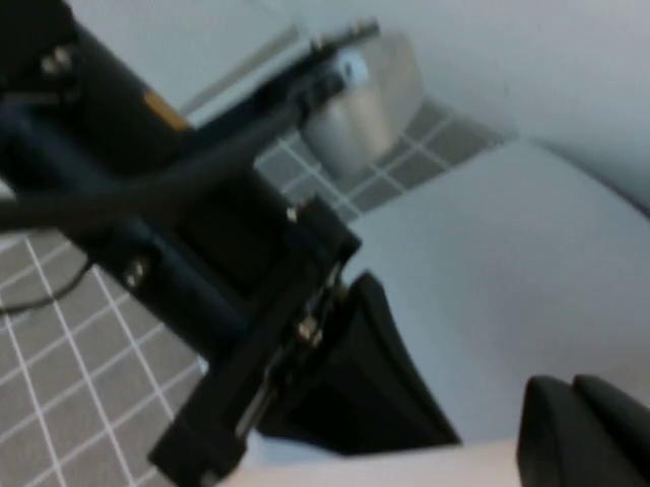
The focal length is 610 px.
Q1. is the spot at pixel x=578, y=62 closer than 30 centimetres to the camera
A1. no

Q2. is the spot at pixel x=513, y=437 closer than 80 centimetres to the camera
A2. yes

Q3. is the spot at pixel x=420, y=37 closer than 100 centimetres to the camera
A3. yes

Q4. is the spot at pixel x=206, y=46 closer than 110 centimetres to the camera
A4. yes

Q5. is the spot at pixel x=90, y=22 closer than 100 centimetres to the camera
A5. yes

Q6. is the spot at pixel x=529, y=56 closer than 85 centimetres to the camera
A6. yes

